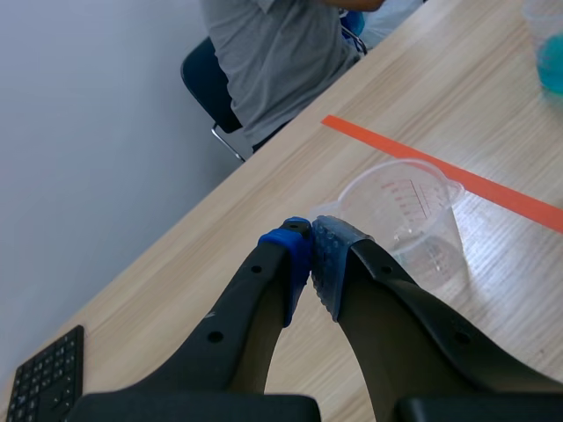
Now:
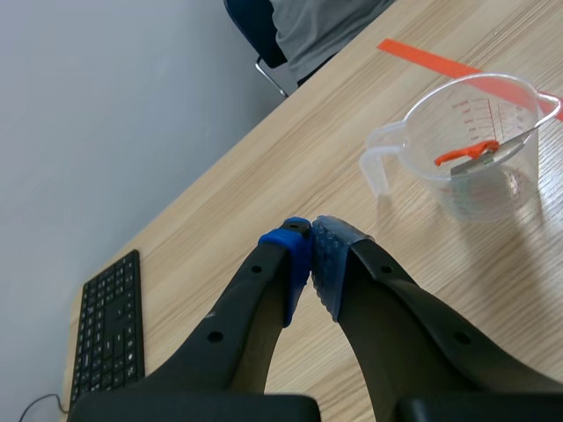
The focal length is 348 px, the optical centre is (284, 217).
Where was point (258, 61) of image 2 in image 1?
[214, 127]
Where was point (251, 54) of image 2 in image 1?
[206, 120]
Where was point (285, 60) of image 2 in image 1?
[240, 125]
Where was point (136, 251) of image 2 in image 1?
[80, 327]
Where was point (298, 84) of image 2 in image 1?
[253, 149]
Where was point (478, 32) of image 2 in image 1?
[407, 113]
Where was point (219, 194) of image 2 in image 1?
[170, 264]
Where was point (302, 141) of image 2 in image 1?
[252, 210]
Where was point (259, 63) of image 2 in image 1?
[215, 129]
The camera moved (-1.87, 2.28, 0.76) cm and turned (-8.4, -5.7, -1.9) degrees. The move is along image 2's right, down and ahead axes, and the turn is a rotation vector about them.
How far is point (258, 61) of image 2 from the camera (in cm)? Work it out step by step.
Match in image 1: (214, 127)
Lens distortion: small
With the camera's turn undone = (214, 127) rotated by (8.4, 5.7, 1.9) degrees = (251, 70)
Parallax in y = 70 − 61 = 9 px, too small to triangulate
Depth ≈ 93.5 cm
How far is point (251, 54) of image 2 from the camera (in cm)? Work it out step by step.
Match in image 1: (206, 120)
Lens distortion: small
With the camera's turn undone = (206, 120) rotated by (8.4, 5.7, 1.9) degrees = (243, 62)
Parallax in x = 243 − 251 = -8 px, too small to triangulate
Depth ≈ 99.3 cm
